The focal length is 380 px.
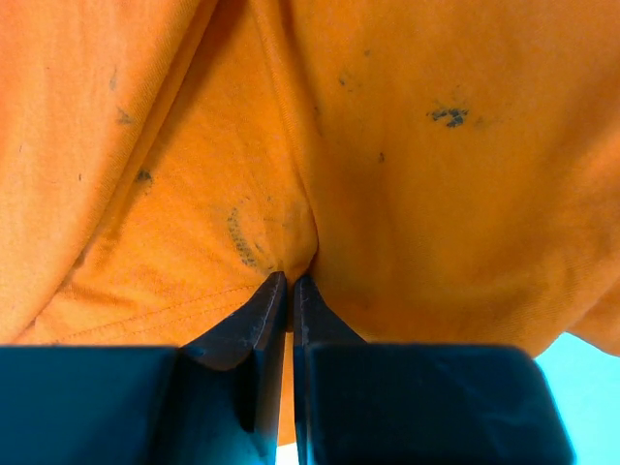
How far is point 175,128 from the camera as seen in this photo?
0.450 feet

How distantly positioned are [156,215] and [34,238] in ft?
0.196

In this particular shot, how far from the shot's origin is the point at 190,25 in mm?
114

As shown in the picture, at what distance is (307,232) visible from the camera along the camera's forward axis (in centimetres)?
13.1

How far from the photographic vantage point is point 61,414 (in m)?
0.031

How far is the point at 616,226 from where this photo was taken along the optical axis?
0.101 meters

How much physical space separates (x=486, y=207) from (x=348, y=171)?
0.043 m

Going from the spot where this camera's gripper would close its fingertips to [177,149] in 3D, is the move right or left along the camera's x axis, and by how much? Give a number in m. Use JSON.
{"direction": "left", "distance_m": 0.042}

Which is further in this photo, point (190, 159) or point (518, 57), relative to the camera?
point (190, 159)

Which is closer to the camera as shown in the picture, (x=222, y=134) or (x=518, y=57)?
(x=518, y=57)

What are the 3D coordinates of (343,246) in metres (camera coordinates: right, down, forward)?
(0.013, 0.003, 0.127)

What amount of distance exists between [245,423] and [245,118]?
97mm

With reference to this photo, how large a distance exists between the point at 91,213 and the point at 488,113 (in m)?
0.138

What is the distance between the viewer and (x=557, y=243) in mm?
106

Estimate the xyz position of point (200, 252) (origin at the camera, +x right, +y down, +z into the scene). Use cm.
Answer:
(-4.1, 0.5, 14.8)

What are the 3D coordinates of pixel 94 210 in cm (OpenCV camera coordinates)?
(-7.9, -1.0, 14.0)

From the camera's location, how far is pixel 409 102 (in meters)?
0.108

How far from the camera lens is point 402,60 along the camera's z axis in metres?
0.105

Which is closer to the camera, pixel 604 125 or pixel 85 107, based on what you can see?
pixel 604 125

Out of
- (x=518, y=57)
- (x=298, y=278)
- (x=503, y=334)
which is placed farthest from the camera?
(x=298, y=278)

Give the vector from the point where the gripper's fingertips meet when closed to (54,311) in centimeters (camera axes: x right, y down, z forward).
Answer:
(-10.9, 1.6, 2.2)

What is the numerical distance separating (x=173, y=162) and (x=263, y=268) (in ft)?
0.171

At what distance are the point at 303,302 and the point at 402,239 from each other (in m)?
0.038

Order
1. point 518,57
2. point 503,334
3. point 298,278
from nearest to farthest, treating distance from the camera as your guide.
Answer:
point 518,57 → point 503,334 → point 298,278

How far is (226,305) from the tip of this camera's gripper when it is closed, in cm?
2.8

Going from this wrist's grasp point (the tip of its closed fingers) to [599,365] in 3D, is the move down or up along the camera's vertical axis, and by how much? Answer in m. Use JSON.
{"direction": "down", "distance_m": 0.026}

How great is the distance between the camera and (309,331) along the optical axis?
0.293 feet
